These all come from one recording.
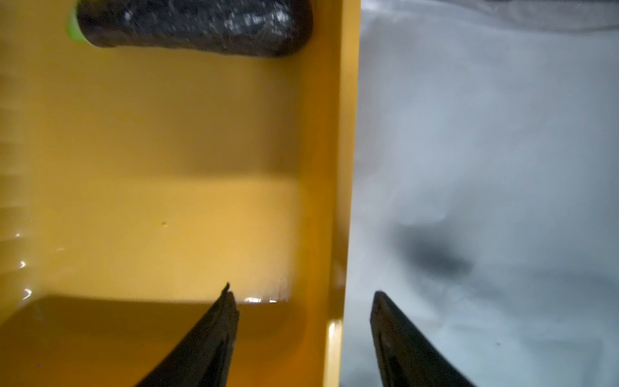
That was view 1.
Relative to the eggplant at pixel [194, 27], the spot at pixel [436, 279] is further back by 44 millimeters.
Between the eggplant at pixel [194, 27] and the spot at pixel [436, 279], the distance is 224 millimeters.
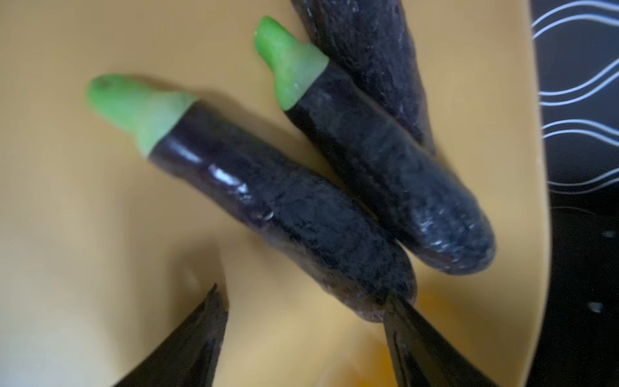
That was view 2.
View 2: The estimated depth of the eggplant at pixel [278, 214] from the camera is 77 millimeters.
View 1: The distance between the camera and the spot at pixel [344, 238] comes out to 90 millimeters.
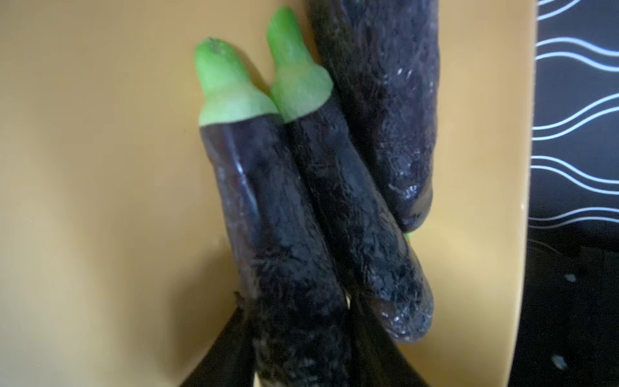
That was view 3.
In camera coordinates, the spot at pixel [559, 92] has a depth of 159 millimeters.
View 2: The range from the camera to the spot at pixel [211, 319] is 84 millimeters.
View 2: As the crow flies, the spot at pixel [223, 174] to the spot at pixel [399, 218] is 72 millimeters.
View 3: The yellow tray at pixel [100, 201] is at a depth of 58 millimeters.
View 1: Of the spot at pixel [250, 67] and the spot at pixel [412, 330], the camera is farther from the spot at pixel [250, 67].
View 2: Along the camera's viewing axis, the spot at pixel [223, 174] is 73 millimeters out.
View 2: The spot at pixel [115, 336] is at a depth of 76 millimeters.
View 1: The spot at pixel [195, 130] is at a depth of 152 millimeters.
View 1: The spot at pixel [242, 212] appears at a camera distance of 158 millimeters.
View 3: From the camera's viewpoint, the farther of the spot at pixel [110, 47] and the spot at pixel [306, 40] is the spot at pixel [306, 40].
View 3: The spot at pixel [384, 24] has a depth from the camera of 65 millimeters.
